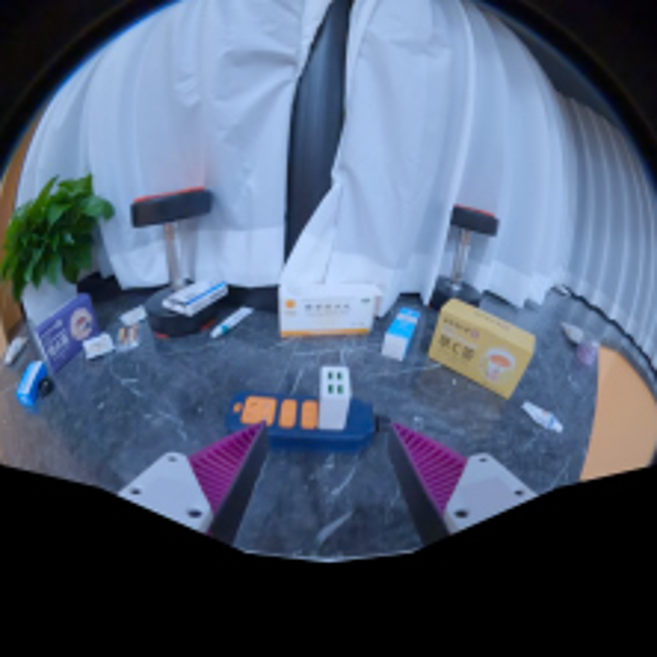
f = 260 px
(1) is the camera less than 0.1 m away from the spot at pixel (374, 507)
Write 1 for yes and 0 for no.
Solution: 0
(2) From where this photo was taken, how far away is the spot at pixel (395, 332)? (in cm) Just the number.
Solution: 42.6
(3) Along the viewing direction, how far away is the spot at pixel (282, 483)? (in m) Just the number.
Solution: 0.229
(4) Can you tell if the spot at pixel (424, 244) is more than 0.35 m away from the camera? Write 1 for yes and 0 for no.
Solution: 1
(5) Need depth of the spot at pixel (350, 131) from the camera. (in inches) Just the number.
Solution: 14.1
